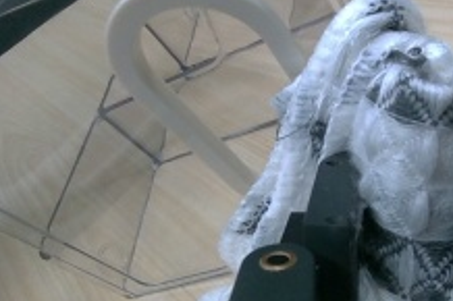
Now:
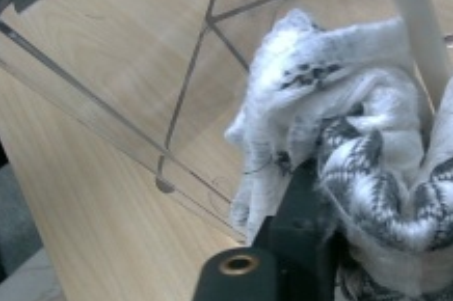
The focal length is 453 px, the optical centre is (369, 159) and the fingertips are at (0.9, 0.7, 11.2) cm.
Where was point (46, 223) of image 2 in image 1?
out of view
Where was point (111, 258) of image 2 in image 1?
out of view
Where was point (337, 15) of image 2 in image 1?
[226, 92]
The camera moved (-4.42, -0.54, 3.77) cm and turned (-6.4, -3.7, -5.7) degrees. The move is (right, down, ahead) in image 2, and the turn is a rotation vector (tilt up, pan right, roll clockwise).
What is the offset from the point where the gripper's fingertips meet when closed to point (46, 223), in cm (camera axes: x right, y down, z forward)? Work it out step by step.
Match in image 1: out of view, so can't triangulate
Estimated depth ~ 20.9 cm
Right of the camera = (x - centre x) * depth / focal length = (46 - 369) * 20.9 / 453 = -14.9 cm
Down from the camera = (y - centre y) * depth / focal length = (223 - 159) * 20.9 / 453 = 3.0 cm
Offset = (right, down, depth) - fingertips = (-14.9, 3.0, 20.9) - (0.9, 0.7, 11.2) = (-15.8, 2.3, 9.7) cm
Between the fingers? no
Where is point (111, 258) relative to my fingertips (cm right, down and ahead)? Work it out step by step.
Match in image 1: out of view, so can't triangulate
Estimated depth ~ 18.3 cm
Right of the camera = (x - centre x) * depth / focal length = (111 - 369) * 18.3 / 453 = -10.4 cm
Down from the camera = (y - centre y) * depth / focal length = (258 - 159) * 18.3 / 453 = 4.0 cm
Offset = (right, down, depth) - fingertips = (-10.4, 4.0, 18.3) - (0.9, 0.7, 11.2) = (-11.3, 3.3, 7.1) cm
Between the fingers? no
